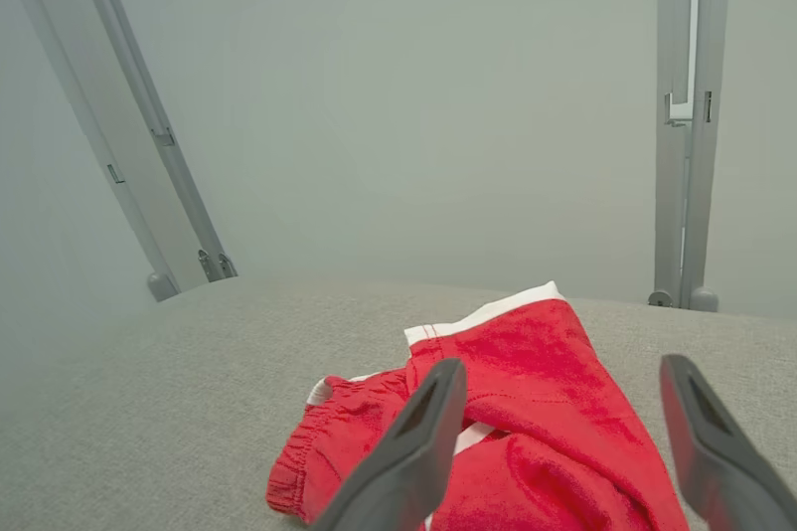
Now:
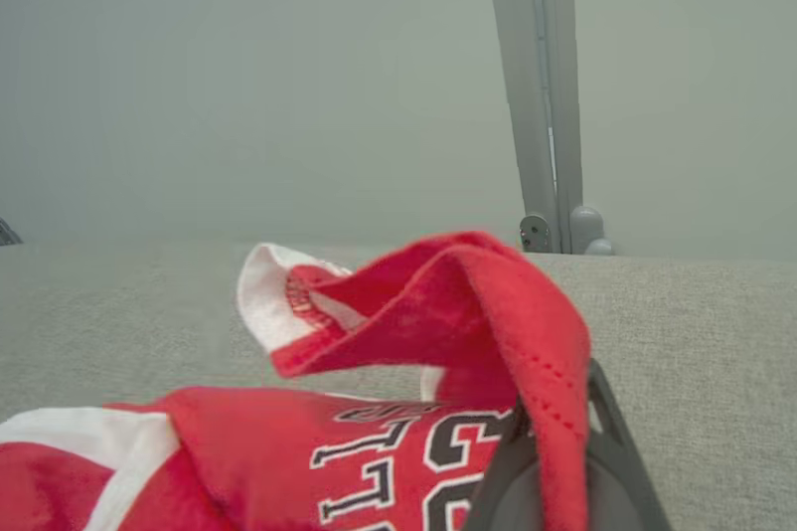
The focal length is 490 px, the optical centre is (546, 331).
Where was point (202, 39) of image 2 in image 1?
[431, 145]
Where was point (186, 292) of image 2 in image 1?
[449, 310]
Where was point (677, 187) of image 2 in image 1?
[785, 279]
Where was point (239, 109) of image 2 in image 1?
[444, 195]
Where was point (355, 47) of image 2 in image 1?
[544, 159]
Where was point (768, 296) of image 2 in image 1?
out of view
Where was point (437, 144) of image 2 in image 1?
[592, 232]
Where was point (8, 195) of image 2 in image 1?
[240, 240]
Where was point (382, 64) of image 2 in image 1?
[561, 171]
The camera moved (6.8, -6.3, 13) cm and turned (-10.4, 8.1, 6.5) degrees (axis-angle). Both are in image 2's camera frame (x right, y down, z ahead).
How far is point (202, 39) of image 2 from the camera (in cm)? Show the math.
Match in image 1: (431, 145)
Lens distortion: too large to triangulate
Depth by eye ≈ 52.9 cm
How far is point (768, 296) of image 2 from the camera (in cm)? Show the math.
Match in image 1: out of view, so can't triangulate
Depth by eye ≈ 25.6 cm
